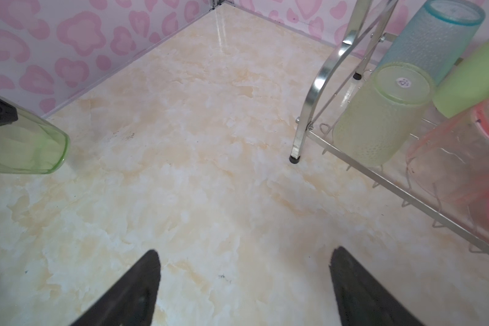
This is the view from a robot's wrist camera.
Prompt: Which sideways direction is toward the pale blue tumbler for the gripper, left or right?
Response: Right

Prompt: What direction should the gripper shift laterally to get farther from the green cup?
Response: Left

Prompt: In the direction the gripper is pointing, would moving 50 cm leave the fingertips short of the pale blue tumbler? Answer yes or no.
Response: No

